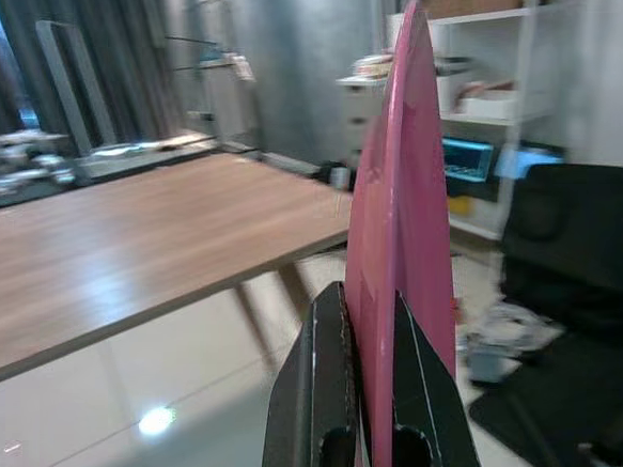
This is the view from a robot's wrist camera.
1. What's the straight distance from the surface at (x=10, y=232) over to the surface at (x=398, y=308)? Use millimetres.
917
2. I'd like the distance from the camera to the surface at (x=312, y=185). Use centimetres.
77.3
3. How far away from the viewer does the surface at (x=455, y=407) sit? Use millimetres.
69
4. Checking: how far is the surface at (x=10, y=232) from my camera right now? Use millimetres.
799
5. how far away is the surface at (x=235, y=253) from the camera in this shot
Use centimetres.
53.8
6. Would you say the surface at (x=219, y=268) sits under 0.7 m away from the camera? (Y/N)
Y
